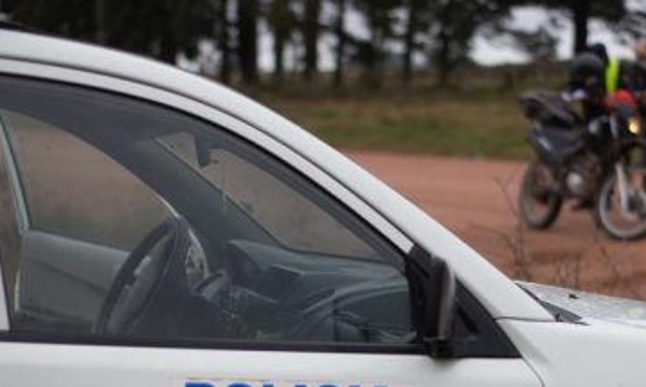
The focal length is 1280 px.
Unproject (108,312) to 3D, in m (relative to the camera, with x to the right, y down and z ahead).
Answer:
(-0.45, 0.25, 2.71)

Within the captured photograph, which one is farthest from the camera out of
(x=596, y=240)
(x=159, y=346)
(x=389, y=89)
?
(x=389, y=89)

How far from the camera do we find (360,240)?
2.76m

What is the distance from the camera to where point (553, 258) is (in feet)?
34.1

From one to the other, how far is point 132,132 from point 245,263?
1.47ft

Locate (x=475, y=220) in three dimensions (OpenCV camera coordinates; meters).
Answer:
(1.53, 0.27, 12.82)

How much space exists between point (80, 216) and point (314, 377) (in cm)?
81

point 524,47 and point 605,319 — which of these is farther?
point 524,47

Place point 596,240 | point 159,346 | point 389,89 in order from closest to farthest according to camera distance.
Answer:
point 159,346
point 596,240
point 389,89

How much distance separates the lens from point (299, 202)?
2.77m

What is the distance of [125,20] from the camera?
167 ft

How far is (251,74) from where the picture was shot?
2064 inches

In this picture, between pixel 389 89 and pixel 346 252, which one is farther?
pixel 389 89

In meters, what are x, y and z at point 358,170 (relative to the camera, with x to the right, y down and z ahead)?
(0.08, -0.05, 2.74)

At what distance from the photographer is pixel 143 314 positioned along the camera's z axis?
2713 mm

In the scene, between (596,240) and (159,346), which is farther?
(596,240)

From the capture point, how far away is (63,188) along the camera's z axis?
2924 mm

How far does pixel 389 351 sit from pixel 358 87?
1831 inches

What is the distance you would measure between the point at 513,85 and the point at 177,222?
1711 inches

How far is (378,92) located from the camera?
153 ft

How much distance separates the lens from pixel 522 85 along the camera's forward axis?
45.3 meters

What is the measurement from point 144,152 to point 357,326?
600mm

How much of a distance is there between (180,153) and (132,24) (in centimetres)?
4959
